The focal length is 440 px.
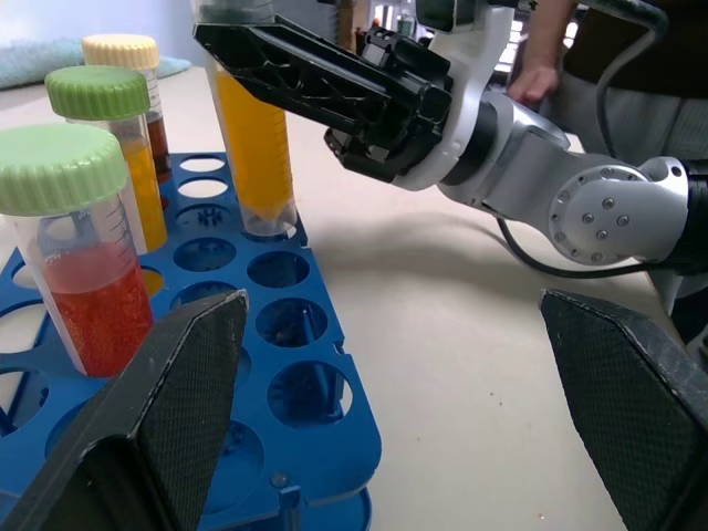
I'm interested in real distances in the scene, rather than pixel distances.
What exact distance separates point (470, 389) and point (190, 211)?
17.6 cm

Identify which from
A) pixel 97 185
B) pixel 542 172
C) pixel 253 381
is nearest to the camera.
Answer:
pixel 97 185

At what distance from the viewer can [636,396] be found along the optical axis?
0.220 ft

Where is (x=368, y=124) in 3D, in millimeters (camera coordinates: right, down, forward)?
(7, -60, 180)

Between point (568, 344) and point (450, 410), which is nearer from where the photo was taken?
point (568, 344)

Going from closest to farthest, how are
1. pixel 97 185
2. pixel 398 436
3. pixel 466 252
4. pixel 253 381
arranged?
pixel 97 185
pixel 253 381
pixel 398 436
pixel 466 252

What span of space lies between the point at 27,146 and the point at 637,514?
0.511ft

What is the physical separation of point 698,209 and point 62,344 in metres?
0.299

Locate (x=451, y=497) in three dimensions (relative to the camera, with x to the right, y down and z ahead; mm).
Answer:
(37, 86, 161)

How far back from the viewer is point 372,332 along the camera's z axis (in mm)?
228

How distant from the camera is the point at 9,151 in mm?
111

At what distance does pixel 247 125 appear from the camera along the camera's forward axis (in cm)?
18.4

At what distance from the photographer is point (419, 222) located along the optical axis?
12.69 inches

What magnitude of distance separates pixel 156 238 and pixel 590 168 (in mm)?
221

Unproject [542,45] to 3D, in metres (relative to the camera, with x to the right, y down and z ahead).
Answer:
(0.365, -0.429, 0.826)

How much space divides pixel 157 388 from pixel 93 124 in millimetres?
148

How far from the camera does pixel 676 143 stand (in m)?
0.738

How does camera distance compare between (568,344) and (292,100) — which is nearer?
(568,344)

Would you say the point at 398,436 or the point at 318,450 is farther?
the point at 398,436

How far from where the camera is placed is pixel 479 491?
164mm

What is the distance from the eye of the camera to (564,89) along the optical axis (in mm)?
844

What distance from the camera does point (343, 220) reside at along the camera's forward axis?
316 millimetres

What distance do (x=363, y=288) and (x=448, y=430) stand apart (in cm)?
9.9
